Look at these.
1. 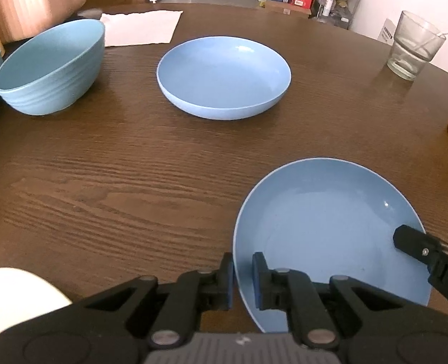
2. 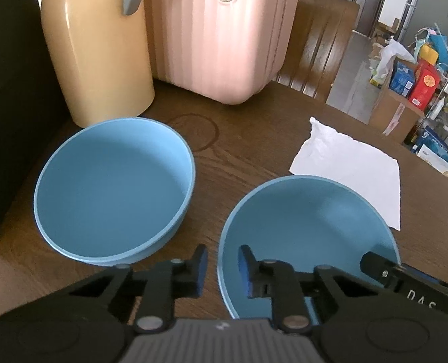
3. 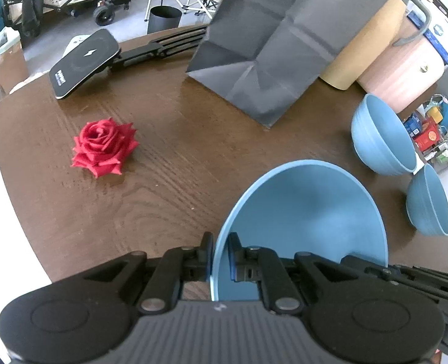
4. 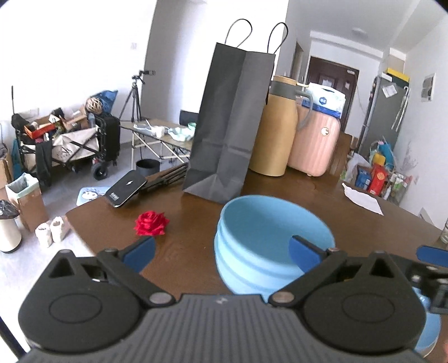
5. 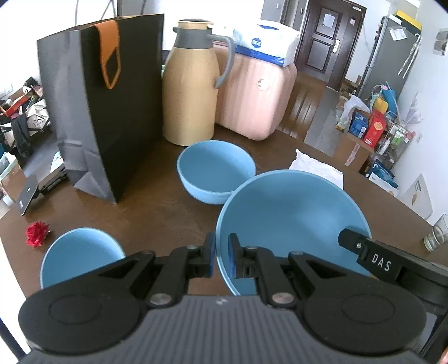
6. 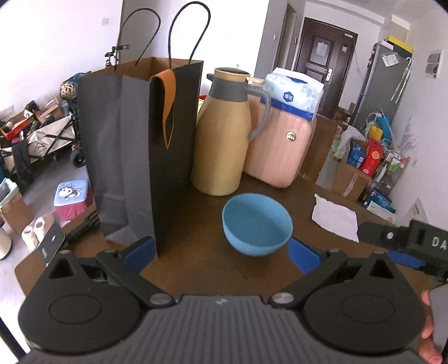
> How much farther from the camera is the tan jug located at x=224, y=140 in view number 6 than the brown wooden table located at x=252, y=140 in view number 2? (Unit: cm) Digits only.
13.5
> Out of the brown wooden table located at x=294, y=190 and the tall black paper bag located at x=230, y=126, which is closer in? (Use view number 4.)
tall black paper bag
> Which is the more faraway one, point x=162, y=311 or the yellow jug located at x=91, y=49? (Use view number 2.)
yellow jug located at x=91, y=49
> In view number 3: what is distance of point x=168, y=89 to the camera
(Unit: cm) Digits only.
26.6
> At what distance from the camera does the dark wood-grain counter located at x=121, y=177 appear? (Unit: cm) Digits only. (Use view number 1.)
22.9
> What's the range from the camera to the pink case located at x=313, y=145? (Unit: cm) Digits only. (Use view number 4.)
66.8
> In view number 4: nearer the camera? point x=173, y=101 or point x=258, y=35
point x=258, y=35
